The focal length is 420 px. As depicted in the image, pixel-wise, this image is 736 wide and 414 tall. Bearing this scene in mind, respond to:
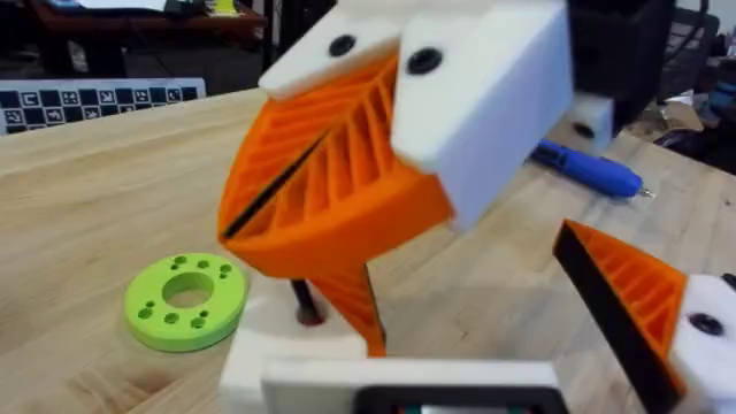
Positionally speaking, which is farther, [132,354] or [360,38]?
[132,354]

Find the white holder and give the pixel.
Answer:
(288,344)

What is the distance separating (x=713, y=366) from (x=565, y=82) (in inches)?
3.56

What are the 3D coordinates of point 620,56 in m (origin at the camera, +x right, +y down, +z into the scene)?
(0.079, -0.048, 0.130)

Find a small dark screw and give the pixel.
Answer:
(306, 301)

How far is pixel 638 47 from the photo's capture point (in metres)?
0.127

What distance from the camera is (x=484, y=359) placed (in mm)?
346

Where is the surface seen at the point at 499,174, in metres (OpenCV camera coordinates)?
(0.043, -0.012, 0.133)

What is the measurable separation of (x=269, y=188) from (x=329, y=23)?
76mm

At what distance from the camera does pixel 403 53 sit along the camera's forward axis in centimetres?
13.4

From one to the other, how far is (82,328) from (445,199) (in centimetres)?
31.1

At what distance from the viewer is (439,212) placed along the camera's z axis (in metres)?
0.124

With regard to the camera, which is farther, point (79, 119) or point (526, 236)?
point (79, 119)

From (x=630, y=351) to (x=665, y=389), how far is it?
0.042 ft

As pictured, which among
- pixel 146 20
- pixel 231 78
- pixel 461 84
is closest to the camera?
pixel 461 84

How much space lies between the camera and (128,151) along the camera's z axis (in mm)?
507

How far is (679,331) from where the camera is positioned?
0.092 metres

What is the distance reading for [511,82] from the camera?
116mm

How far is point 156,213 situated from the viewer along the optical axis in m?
0.425
